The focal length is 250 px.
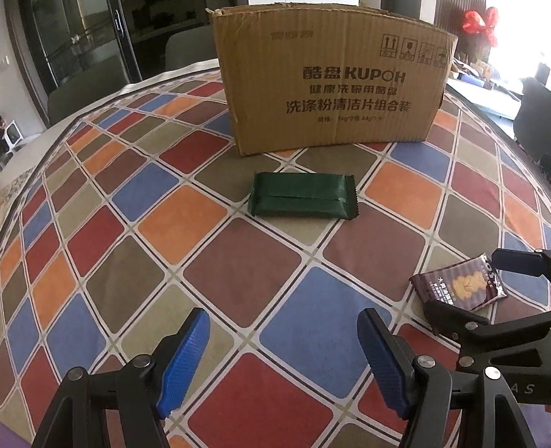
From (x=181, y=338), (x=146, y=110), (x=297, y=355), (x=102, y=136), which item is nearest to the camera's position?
(x=181, y=338)

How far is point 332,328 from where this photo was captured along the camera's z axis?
14.6cm

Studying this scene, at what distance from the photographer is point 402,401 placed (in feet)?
0.180

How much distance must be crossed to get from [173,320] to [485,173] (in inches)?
14.76

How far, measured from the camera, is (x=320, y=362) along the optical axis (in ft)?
0.438

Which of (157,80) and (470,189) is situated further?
(157,80)

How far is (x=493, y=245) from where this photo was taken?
0.558 ft

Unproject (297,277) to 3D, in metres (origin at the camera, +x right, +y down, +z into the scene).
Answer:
(0.016, 0.037, 0.171)

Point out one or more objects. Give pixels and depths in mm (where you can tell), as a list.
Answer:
- red bow (480, 22)
- dark green snack packet (302, 199): 203 mm
- cardboard box (333, 80): 197 mm

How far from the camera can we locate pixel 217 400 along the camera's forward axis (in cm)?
12.2

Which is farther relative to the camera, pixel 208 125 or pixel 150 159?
pixel 208 125

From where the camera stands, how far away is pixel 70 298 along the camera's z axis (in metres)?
0.170

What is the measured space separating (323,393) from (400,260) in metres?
0.111

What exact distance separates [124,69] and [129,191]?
711mm

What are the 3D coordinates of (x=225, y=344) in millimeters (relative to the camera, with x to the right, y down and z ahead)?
(-33, 76, 145)

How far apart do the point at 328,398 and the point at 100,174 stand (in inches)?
14.27

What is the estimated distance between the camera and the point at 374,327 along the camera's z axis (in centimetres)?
9.2

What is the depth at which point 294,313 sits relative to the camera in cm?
15.5
